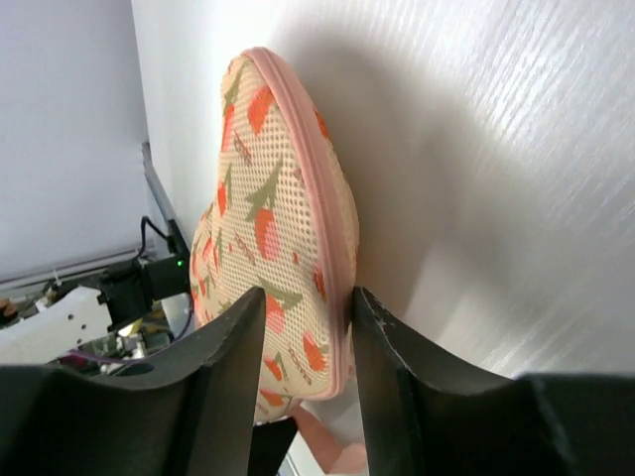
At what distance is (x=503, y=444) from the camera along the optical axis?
0.125ft

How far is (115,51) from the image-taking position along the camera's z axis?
0.63 m

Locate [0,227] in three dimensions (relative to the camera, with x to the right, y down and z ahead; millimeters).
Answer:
(-612, -27, 741)

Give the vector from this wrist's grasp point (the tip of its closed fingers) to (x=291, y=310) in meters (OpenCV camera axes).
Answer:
(-0.008, 0.010, 0.018)

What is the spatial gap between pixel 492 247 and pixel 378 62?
0.282ft

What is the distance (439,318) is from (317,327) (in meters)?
0.05

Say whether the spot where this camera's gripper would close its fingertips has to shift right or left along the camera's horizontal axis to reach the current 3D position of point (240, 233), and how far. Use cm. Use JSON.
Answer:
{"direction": "left", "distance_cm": 3.6}

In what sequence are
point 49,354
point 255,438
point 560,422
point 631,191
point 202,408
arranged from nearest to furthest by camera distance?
point 560,422 → point 202,408 → point 631,191 → point 255,438 → point 49,354

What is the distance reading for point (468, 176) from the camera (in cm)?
13.4

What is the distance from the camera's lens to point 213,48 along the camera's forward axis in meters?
0.31

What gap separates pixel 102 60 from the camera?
630mm

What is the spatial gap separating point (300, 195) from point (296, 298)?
45mm

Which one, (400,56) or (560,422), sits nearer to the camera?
(560,422)

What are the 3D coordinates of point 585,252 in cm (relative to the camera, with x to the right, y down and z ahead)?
(7.5, 0.3, 10.8)

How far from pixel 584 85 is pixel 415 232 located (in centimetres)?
8.1

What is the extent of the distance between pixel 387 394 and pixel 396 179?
0.354 ft

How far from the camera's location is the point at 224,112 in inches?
7.65

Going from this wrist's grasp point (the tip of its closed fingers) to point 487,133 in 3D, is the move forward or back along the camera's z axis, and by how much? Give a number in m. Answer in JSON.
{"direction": "back", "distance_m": 0.025}

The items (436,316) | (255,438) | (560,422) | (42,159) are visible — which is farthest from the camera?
(42,159)

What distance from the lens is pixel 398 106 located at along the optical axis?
0.506ft

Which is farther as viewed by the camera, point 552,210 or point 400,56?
point 400,56

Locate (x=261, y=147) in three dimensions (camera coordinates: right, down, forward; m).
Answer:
(-0.023, -0.039, 0.159)

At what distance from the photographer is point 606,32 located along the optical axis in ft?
0.30

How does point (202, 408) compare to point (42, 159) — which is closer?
point (202, 408)

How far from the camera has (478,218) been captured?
0.14m

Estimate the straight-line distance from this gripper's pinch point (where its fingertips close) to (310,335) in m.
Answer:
0.02

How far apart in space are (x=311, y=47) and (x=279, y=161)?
82 millimetres
